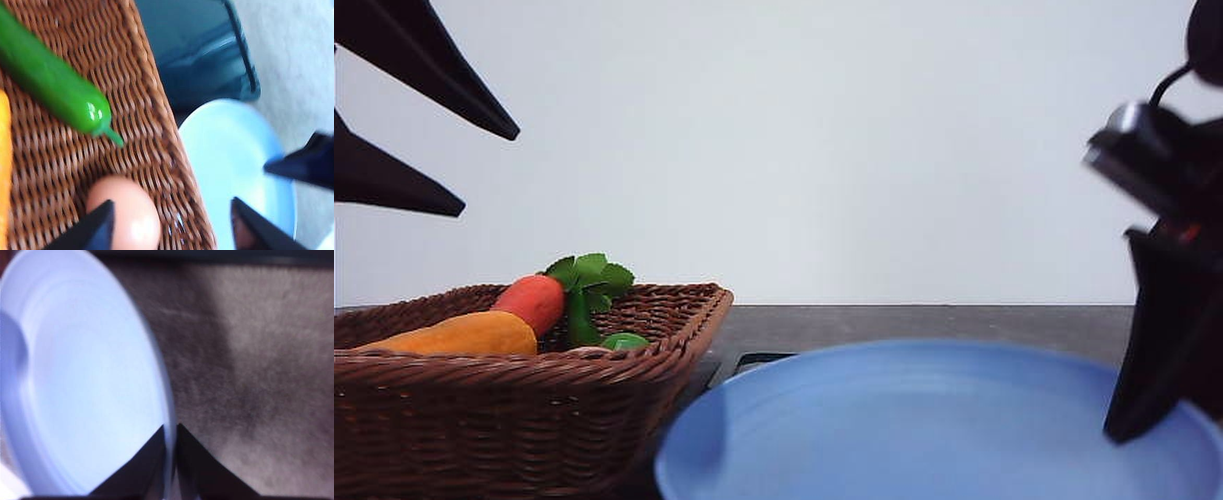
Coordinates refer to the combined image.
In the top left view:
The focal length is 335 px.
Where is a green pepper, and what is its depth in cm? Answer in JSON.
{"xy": [28, 60], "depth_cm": 21.0}
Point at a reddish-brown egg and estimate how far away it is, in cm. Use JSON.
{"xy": [125, 219], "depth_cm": 21.1}
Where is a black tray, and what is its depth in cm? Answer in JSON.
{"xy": [190, 38], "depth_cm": 39.7}
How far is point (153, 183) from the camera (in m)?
0.249
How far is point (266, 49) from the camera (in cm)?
55.0
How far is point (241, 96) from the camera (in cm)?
44.3
